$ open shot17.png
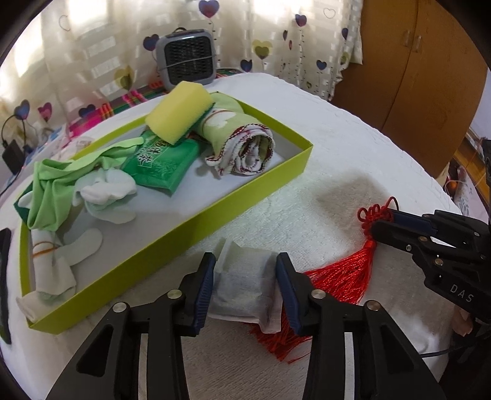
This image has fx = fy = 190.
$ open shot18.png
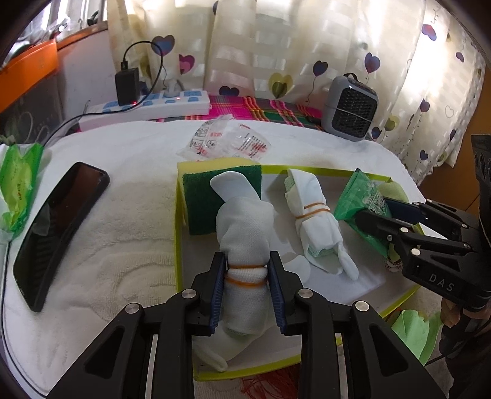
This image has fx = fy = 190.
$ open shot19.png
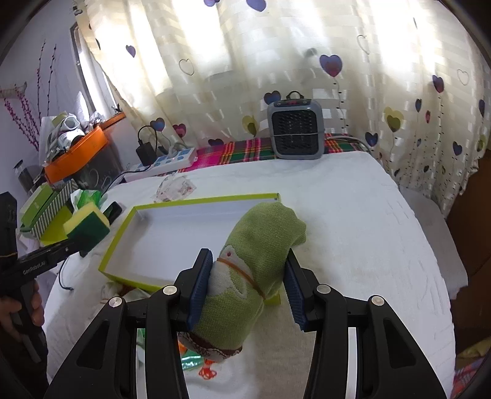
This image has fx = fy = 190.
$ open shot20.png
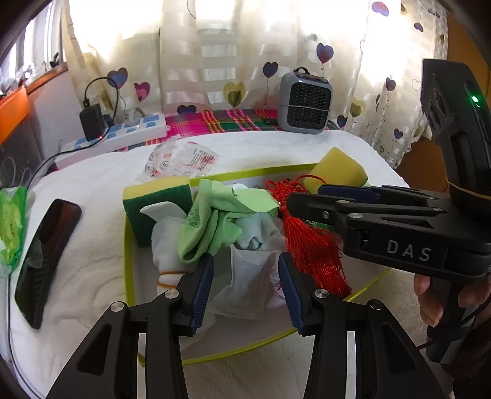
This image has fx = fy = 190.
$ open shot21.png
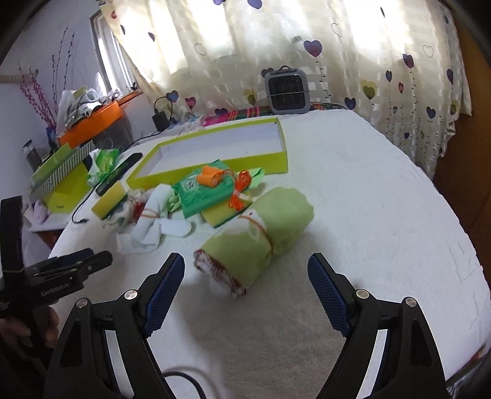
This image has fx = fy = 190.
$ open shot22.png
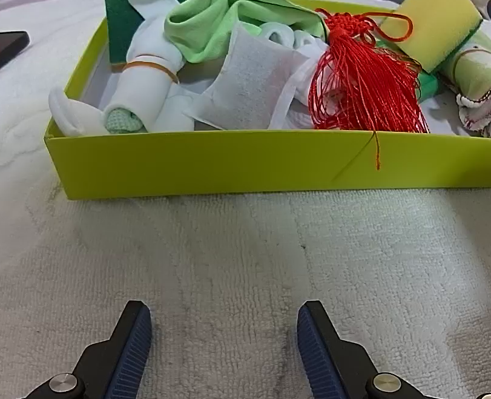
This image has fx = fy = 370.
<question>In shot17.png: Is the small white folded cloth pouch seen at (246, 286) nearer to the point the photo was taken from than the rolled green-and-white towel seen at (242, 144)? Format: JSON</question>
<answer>{"result": true}</answer>
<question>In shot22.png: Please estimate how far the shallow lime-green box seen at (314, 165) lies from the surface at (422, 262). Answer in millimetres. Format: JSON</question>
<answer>{"result_mm": 60}</answer>
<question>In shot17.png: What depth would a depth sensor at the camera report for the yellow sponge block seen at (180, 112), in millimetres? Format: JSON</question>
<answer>{"result_mm": 144}</answer>
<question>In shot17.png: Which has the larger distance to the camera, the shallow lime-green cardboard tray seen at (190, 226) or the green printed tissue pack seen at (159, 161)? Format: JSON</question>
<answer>{"result": "green printed tissue pack"}</answer>
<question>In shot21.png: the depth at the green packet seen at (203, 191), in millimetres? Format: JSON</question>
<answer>{"result_mm": 182}</answer>
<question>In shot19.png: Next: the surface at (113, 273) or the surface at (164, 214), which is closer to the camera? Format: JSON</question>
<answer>{"result": "surface at (113, 273)"}</answer>
